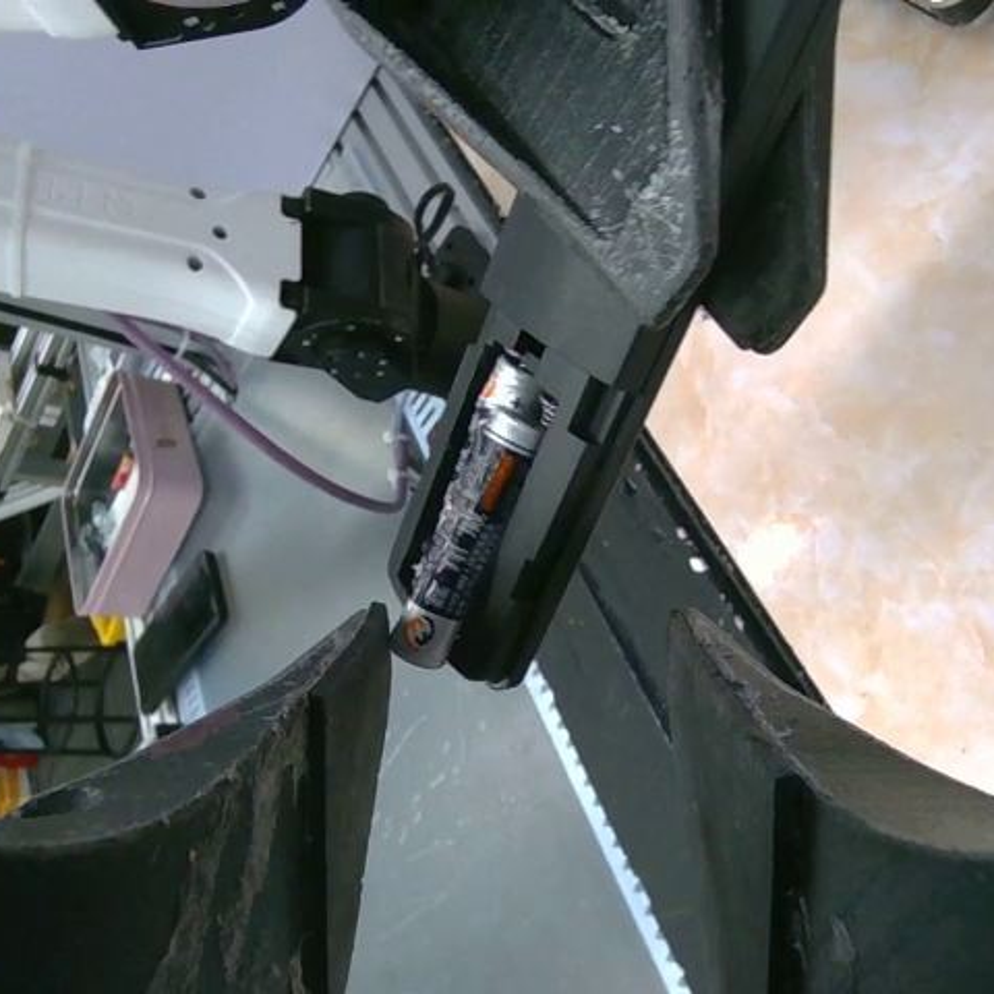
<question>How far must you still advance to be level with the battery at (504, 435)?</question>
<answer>The approach depth from the fingertips to the battery at (504, 435) is about 1.5 cm.</answer>
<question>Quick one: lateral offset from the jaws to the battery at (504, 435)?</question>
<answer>Measured left/right from the fingertips, the battery at (504, 435) sits 0.3 cm left.</answer>
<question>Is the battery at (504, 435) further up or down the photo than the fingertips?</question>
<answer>In the photo, the battery at (504, 435) appears further up.</answer>
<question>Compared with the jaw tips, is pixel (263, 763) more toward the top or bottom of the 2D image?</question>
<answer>Pixel (263, 763) is closer to the bottom edge than the jaw tips.</answer>
